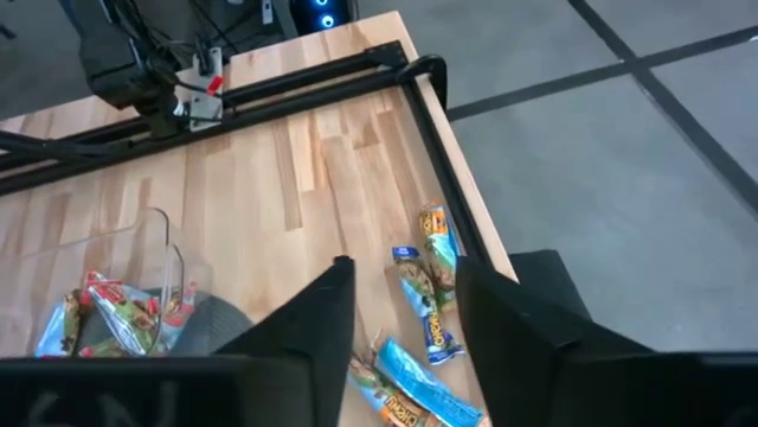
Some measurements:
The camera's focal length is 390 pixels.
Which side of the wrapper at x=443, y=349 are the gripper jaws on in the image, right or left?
left
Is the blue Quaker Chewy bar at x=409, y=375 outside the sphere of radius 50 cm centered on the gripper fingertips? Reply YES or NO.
NO
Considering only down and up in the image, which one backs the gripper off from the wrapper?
up
